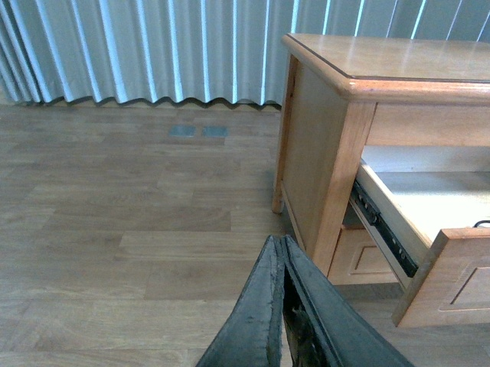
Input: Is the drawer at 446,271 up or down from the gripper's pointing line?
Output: down
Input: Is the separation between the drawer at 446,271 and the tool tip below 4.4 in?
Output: no
